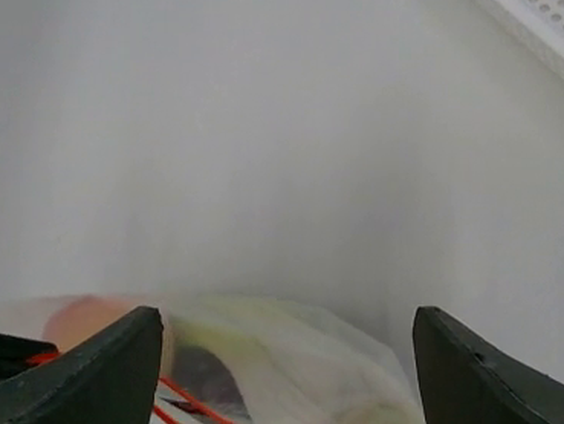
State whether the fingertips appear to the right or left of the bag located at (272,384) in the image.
right
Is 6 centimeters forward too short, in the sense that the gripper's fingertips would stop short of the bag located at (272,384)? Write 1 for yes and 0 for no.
1
